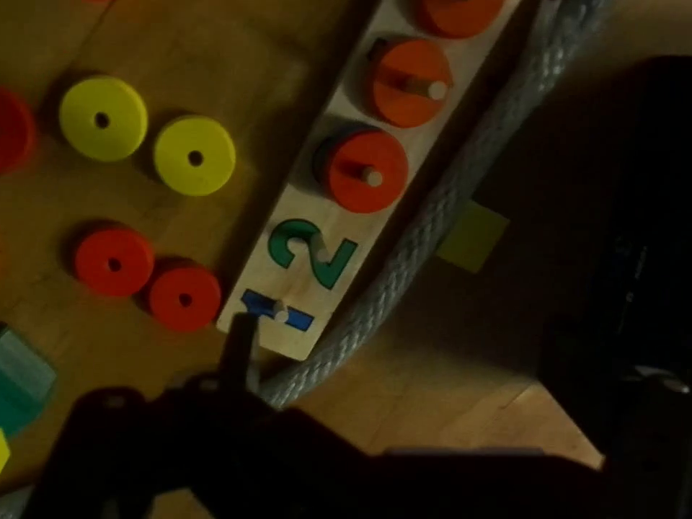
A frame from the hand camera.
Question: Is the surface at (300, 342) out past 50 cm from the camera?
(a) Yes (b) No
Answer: (b)

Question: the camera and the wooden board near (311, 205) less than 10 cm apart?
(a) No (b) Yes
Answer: (a)

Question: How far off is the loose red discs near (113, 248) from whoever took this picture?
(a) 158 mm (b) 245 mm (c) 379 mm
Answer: (b)

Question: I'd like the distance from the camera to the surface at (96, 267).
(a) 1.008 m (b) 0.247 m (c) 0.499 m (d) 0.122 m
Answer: (b)

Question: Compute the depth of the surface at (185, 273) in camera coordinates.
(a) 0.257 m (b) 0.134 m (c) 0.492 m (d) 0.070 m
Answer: (a)

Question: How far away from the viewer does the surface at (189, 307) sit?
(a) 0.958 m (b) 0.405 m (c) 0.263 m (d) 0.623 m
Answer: (c)

